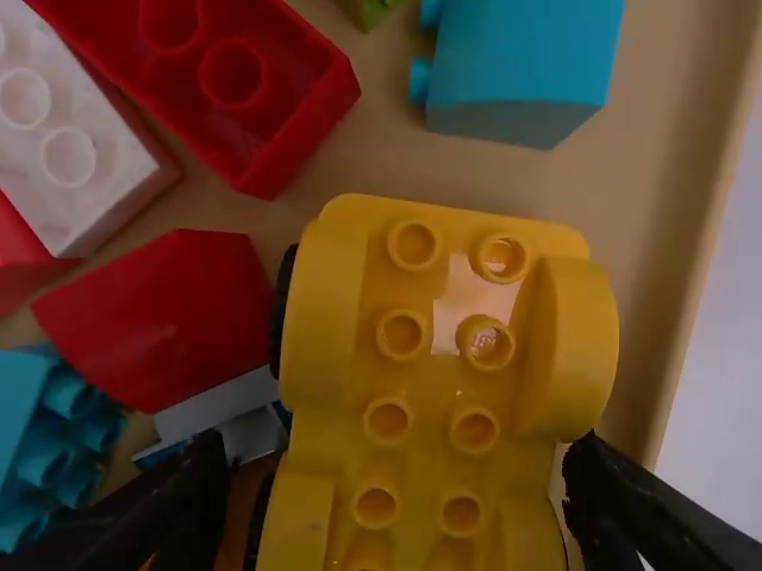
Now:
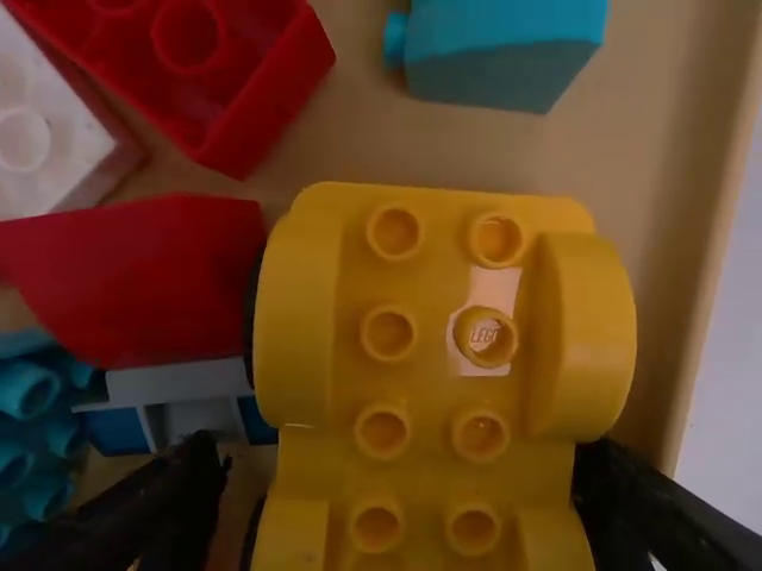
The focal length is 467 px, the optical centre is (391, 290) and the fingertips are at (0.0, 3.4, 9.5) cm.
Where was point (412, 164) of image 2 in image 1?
[428, 188]
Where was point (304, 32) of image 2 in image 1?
[337, 78]
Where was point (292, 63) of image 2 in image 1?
[324, 102]
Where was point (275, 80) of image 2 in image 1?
[309, 117]
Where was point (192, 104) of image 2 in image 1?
[228, 131]
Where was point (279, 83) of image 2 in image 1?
[312, 119]
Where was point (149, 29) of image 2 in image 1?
[197, 67]
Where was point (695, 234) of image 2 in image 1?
[679, 266]
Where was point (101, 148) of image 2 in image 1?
[143, 169]
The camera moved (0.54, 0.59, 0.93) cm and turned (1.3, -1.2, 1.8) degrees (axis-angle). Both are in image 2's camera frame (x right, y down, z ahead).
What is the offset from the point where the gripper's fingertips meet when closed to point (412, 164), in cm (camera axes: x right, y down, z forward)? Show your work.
Match in image 1: (428, 188)
Lens distortion: small
Corrected for the turn = (428, 188) rotated by (-1.3, 1.2, -1.8) degrees = (435, 198)
Shift in y = 198 − 164 = 34 px
Pixels from centre = 198 − 290 = -92 px
Depth = (focal length × move down − pixels from centre × move ahead) / shift = (467 × 0.59 − (-92) × 0.93) / 34 = (275.53 − (-85.56)) / 34 = 361.09 / 34 = 10.6 cm
Right of the camera = (x − centre x) × depth / focal length = (412 − 391) × 10.6 / 467 = 0.5 cm
Down from the camera = (y − centre y) × depth / focal length = (164 − 290) × 10.6 / 467 = -2.9 cm
Offset = (right, down, depth) − fingertips = (0.5, -2.9, 10.6) − (0.0, 3.4, 9.5) = (0.5, -6.3, 1.1) cm
Between the fingers? no
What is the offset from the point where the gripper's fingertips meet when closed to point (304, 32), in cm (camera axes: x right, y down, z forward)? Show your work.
Match in image 1: (337, 78)
Lens distortion: small
Corrected for the turn = (337, 78) rotated by (-1.3, 1.2, -1.8) degrees = (341, 93)
Shift in y = 93 − 32 = 61 px
Pixels from centre = 93 − 290 = -197 px
Depth = (focal length × move down − pixels from centre × move ahead) / shift = (467 × 0.59 − (-197) × 0.93) / 61 = (275.53 − (-183.21)) / 61 = 458.74 / 61 = 7.5 cm
Right of the camera = (x − centre x) × depth / focal length = (304 − 391) × 7.5 / 467 = -1.4 cm
Down from the camera = (y − centre y) × depth / focal length = (32 − 290) × 7.5 / 467 = -4.1 cm
Offset = (right, down, depth) − fingertips = (-1.4, -4.1, 7.5) − (0.0, 3.4, 9.5) = (-1.4, -7.5, -2.0) cm
Between the fingers? no
